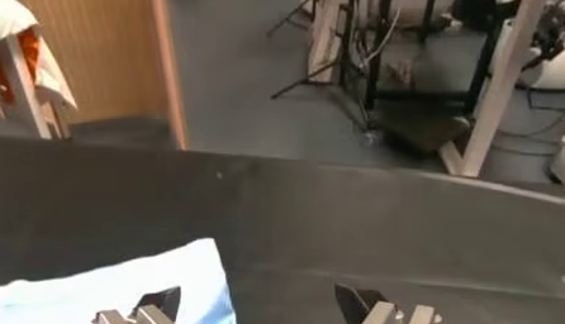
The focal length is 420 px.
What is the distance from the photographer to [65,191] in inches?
14.91

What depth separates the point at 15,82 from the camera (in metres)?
1.024

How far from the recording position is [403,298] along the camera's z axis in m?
0.296

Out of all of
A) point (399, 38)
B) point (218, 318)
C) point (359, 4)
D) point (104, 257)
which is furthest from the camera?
point (399, 38)

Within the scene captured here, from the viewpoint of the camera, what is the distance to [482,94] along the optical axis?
7.802 feet

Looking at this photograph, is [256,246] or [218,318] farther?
[256,246]

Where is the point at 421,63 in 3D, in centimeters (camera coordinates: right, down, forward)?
(87.0, -61.6, 280.9)

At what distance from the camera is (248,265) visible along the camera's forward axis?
1.030ft

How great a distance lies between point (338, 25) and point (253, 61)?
28.73 inches

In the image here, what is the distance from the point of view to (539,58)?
158.8 cm

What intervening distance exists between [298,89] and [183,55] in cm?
96.0

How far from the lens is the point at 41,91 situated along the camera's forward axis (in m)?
1.085

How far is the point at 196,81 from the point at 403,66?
1280 millimetres

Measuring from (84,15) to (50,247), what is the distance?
5.169 ft

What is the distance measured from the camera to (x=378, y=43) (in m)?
2.032

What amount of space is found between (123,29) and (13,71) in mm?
768

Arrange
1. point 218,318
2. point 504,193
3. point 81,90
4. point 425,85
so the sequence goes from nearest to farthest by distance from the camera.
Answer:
point 218,318 → point 504,193 → point 81,90 → point 425,85

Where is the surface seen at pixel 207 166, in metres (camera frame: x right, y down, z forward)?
(-0.077, 0.005, 0.417)

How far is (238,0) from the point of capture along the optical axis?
4.026 metres

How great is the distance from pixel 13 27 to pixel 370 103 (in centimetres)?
165.0

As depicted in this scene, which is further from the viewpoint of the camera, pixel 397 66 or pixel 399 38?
pixel 399 38

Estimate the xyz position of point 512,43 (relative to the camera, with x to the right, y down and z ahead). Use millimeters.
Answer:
(702, -360, 1390)

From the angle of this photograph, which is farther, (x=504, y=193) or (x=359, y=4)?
(x=359, y=4)
